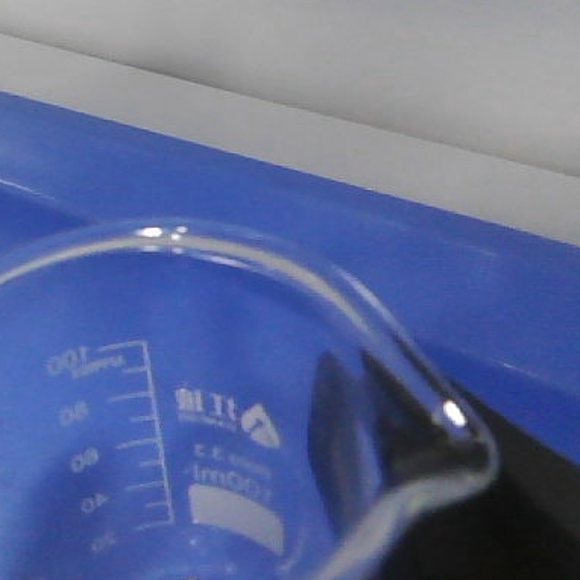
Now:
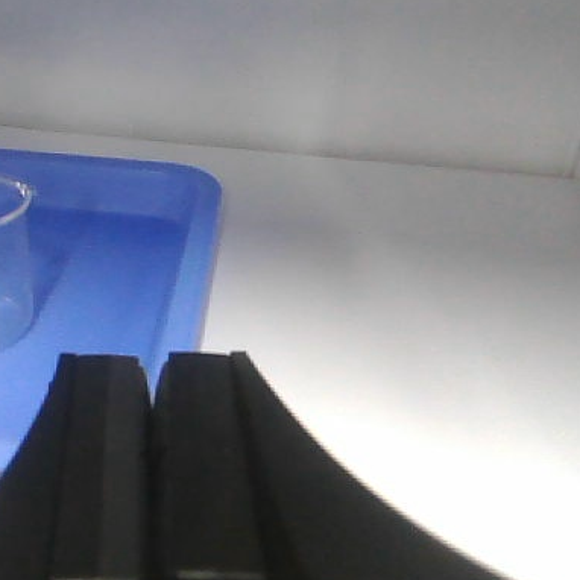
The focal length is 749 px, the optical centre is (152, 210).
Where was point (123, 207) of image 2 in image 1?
[575, 378]
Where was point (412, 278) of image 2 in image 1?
out of view
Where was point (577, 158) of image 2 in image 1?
out of view
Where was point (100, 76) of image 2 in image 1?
[530, 48]
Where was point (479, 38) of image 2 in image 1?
out of view
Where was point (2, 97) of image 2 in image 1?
[319, 65]
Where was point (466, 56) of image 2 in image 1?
out of view
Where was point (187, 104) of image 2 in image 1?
out of view
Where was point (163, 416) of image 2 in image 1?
on the gripper
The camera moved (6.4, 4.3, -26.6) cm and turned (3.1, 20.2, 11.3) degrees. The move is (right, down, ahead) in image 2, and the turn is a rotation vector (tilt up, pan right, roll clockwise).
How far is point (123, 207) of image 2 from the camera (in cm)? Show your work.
In image 1: (575, 378)
Lens distortion: small
Corrected for the turn = (575, 378) rotated by (-3.1, -20.2, -11.3) degrees = (302, 345)
Parallax in x = 302 - 123 = 179 px
Pixels from centre = 302 - 152 = 150 px
Depth = (focal length × move right - pixels from centre × move ahead) / parallax = (749 × 6.4 - 150 × (-26.6)) / 179 = (4793.6 - (-3990)) / 179 = 8783.6 / 179 = 49.1 cm
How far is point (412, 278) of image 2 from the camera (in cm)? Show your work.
In image 1: out of view, so can't triangulate
Estimated depth ≈ 43.6 cm
